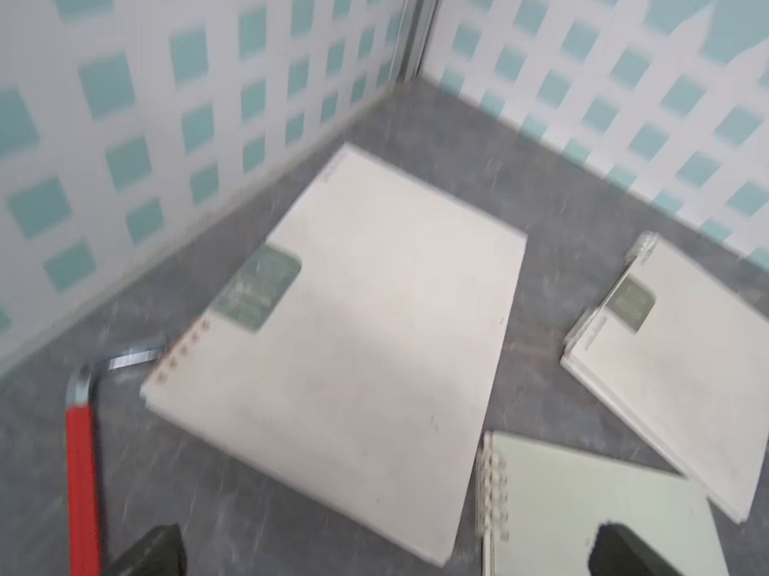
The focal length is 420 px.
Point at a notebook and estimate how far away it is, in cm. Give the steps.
Pixel: (331, 370)
Edges: (239, 270), (486, 403)
Size in pixels = √((486 − 239)² + (403 − 270)²) = 281 px
Real size ≈ 18.3 cm
Distance = focal length × real size ÷ size in pixels = 420 × 18.3 ÷ 281 = 27.4 cm
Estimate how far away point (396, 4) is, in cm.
45.8
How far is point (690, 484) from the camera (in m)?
0.281
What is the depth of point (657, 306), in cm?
36.8
